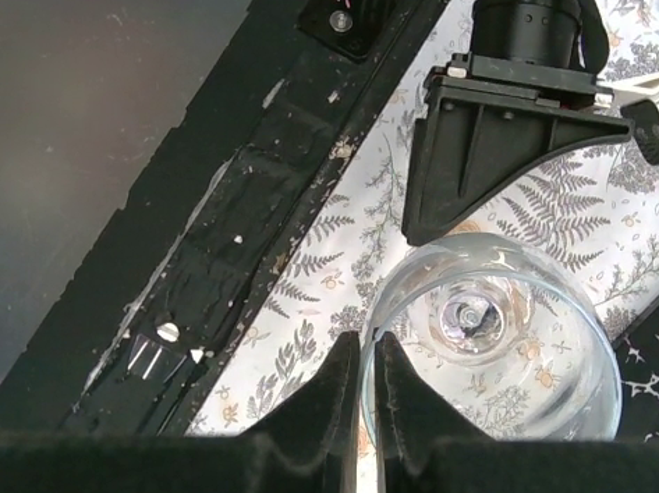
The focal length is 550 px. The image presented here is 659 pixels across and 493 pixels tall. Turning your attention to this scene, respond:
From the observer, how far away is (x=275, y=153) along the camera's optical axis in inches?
18.59

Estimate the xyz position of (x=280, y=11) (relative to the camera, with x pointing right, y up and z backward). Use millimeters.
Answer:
(-42, 207, -497)

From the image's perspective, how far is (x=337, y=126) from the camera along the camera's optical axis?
1.586ft

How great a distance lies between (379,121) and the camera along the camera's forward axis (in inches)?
18.88

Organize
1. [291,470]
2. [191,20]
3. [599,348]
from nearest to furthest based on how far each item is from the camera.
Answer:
[291,470] → [599,348] → [191,20]

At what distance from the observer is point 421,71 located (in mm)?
493

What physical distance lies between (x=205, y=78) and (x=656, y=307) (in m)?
0.429

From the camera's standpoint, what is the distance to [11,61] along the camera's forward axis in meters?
0.475

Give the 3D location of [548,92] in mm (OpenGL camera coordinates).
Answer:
(114, 80, -279)

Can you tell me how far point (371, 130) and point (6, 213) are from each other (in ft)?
0.983

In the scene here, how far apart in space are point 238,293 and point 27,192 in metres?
0.184

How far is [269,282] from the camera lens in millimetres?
448

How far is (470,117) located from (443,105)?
0.015m

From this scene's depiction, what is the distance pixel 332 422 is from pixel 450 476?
4.8cm

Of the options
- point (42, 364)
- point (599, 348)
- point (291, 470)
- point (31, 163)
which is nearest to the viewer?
point (291, 470)

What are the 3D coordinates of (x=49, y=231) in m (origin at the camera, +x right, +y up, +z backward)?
(-0.218, 0.011, -0.446)

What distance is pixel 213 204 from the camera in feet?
1.509

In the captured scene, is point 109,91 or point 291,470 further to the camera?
point 109,91

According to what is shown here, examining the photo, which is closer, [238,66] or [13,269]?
[13,269]

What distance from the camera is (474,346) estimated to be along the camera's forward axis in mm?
177

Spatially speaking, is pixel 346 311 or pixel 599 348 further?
pixel 346 311

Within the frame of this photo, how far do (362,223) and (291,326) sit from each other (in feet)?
0.340

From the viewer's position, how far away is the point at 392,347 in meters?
0.128
